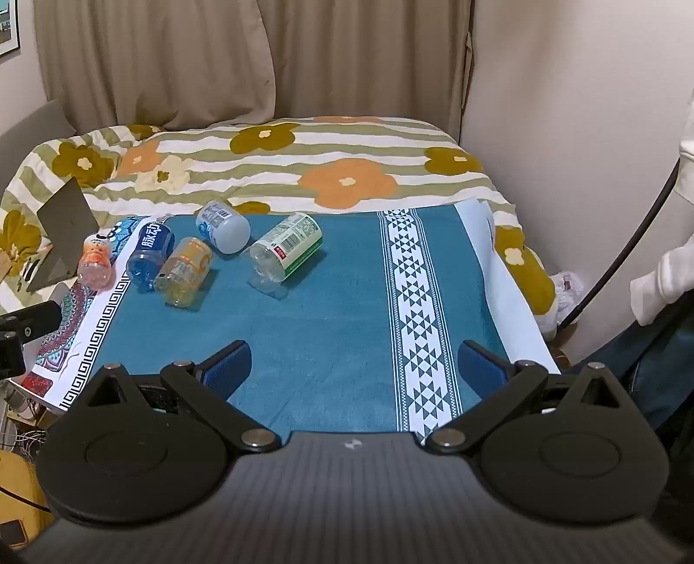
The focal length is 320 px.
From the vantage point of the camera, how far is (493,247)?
395 mm

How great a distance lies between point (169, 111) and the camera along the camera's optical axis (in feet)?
4.396

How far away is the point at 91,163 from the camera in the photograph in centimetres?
99.1

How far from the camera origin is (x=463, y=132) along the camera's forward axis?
1377 millimetres

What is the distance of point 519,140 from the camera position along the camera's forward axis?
948mm

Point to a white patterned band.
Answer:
[412, 304]

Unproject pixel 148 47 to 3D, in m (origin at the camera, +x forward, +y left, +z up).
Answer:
(1.017, 0.956, 1.045)

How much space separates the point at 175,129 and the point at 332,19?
0.968 meters

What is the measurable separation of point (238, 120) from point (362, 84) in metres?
0.592

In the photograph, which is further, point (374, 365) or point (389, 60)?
point (389, 60)

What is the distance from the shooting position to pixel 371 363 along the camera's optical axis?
345 mm

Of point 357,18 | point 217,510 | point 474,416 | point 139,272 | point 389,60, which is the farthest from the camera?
point 389,60

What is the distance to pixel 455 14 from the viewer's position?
3.408ft

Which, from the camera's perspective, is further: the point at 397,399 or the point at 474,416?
the point at 397,399

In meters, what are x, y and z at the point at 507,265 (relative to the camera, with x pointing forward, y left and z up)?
(0.592, -0.309, 0.009)

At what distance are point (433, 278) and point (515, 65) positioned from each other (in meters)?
0.960

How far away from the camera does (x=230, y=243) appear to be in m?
0.442

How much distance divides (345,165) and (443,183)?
31.6 centimetres
